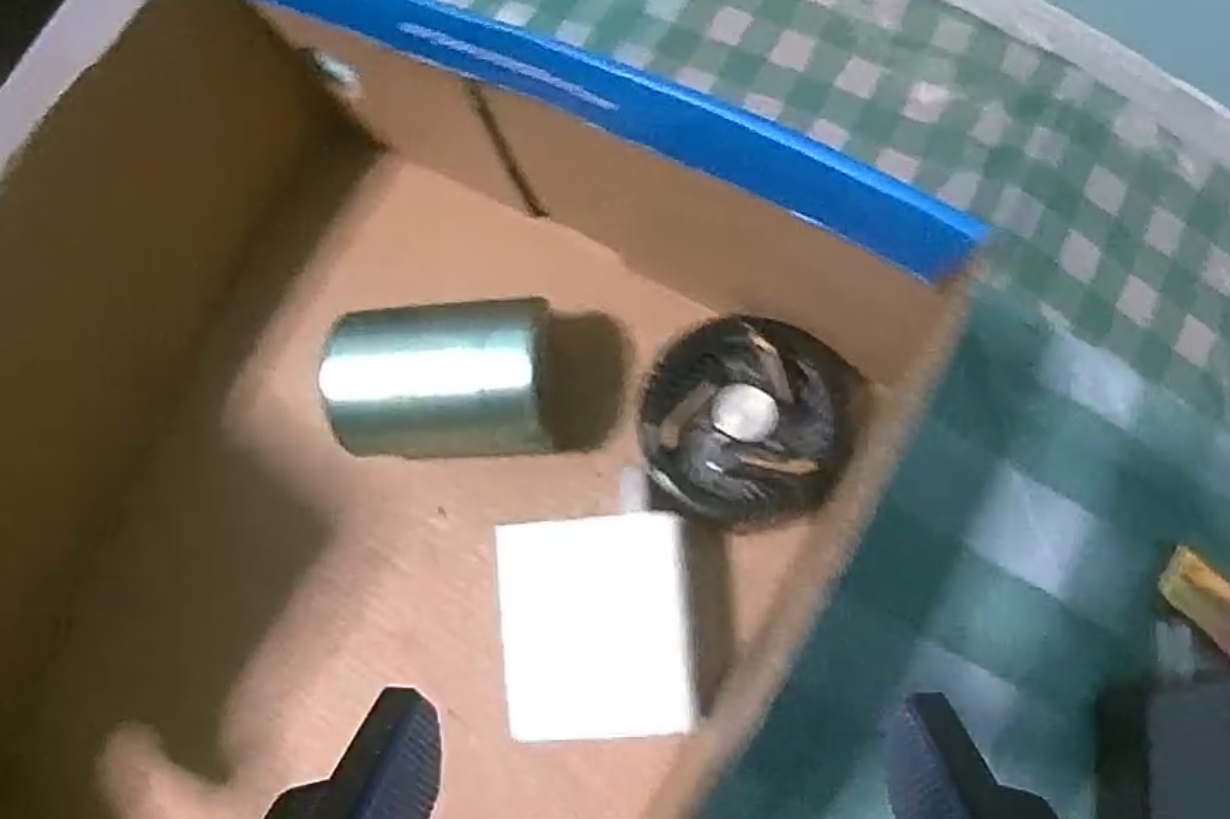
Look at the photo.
How wide is the white block at <598, 650> from the gripper's point of view? Reply in plain English.
Looks like 0.050 m.
Is the white block at <598, 650> or the cardboard box at <112, 503> the nearer one? Reply in plain English.
The white block is closer to the camera.
